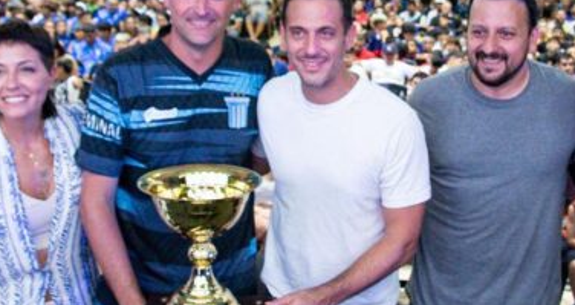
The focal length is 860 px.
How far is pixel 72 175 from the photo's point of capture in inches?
88.3

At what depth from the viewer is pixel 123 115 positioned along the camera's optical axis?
7.16 feet

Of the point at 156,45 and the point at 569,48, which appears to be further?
the point at 569,48

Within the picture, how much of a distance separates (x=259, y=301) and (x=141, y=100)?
22.9 inches

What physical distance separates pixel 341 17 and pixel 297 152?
36 centimetres

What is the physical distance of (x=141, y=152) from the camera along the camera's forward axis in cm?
220

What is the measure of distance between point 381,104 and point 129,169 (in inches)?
26.4

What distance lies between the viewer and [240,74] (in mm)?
2265

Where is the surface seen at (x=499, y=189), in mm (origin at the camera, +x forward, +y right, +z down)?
(2337, 564, 97)

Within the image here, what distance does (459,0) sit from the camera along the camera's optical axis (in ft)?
58.1

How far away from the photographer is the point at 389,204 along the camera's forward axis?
220cm

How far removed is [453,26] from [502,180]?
12603 millimetres

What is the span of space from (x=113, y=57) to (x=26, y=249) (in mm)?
545

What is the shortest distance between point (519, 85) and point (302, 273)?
781mm

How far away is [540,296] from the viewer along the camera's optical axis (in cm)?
243

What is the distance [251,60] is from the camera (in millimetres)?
2305

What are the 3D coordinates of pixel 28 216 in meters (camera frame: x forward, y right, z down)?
(2.23, -0.67, 0.17)

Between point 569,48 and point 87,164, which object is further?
point 569,48

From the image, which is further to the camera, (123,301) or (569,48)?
(569,48)

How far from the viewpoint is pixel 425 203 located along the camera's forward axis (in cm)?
234

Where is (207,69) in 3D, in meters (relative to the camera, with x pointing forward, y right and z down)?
(2.23, -0.21, -0.21)
